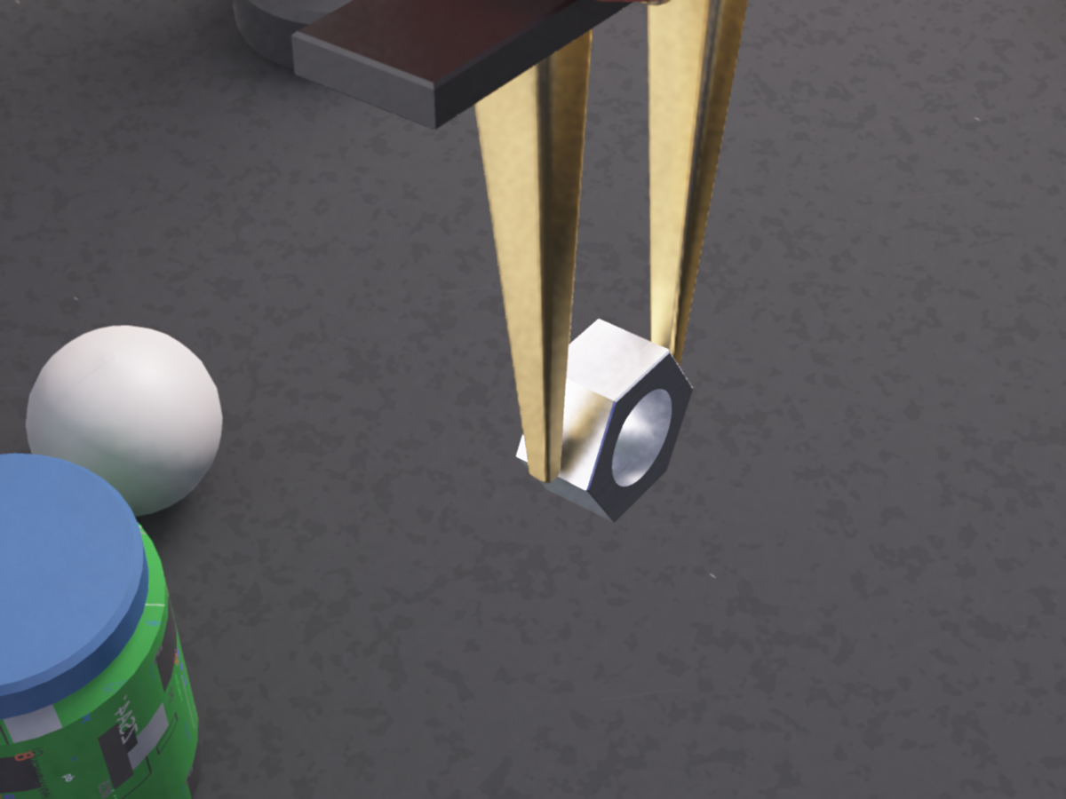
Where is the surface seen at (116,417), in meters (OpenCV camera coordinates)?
(-0.138, 0.006, 0.619)

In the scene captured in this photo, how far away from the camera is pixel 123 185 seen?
2.551ft

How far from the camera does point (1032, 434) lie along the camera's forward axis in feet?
2.29

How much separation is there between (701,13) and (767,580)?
411mm

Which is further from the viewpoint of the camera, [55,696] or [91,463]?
[91,463]

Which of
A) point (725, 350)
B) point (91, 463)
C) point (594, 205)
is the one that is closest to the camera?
point (91, 463)

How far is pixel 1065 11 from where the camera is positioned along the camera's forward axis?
2.827 ft

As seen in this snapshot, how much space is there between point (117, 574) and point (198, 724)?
0.325 feet

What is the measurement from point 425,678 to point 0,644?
16.9 centimetres

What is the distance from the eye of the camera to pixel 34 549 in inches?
20.31

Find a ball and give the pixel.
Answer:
[128,414]

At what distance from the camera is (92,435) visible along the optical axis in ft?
2.03

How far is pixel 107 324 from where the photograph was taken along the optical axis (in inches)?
28.60

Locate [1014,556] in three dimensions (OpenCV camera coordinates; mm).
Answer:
(170, 55, 661)

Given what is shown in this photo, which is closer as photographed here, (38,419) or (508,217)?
(508,217)

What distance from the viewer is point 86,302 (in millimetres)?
734

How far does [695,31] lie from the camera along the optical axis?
0.27 m

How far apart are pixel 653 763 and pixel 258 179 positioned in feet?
1.03
